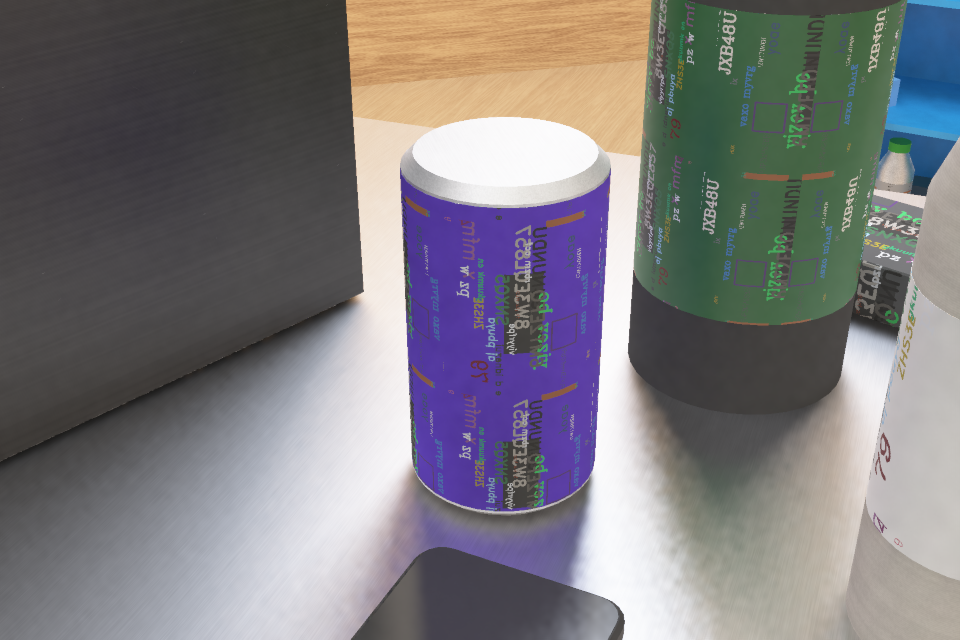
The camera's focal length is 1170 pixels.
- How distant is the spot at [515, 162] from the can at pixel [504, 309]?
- About 4.5 centimeters, straight-line.
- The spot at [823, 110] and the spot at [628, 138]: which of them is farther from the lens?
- My answer is the spot at [628, 138].
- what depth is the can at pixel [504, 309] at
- That's 35.6 centimeters.
